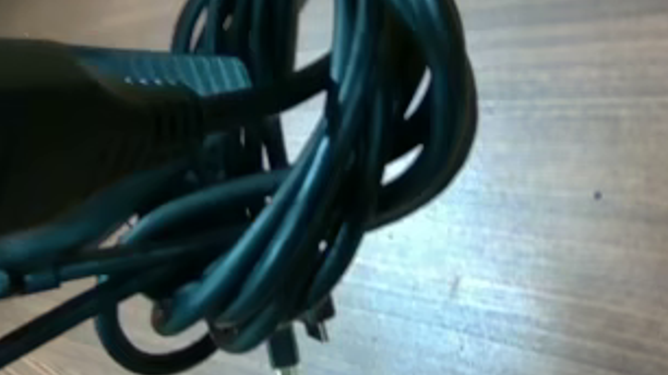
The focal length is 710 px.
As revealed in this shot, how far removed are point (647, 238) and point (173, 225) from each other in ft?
0.762

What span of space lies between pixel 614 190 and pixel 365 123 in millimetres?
229

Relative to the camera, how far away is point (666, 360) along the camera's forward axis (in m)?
0.303

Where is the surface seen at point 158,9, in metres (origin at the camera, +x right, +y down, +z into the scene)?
(-0.153, -0.155, 0.608)

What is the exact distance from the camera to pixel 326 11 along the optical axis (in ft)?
1.565

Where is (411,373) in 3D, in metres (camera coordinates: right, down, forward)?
(0.040, 0.097, 0.374)

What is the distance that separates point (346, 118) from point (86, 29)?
60.5 cm

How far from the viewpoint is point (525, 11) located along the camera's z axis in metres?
0.387

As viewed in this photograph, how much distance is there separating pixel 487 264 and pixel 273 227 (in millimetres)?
239

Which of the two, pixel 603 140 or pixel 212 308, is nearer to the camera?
pixel 212 308

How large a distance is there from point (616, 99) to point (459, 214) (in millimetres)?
96

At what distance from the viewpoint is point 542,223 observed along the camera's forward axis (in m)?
0.351

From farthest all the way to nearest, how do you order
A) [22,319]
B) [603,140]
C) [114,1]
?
[114,1] → [22,319] → [603,140]

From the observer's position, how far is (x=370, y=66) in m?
0.139

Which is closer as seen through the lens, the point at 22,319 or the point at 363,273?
the point at 363,273

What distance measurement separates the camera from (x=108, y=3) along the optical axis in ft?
2.179

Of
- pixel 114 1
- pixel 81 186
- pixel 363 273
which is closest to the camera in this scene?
pixel 81 186

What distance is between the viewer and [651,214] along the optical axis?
322 mm

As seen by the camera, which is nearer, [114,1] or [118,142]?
[118,142]

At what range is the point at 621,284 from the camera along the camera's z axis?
0.322 m

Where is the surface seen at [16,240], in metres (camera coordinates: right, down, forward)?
(-0.071, 0.012, 0.156)

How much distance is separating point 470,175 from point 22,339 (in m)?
0.269

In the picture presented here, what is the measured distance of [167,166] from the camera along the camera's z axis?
16.9 centimetres
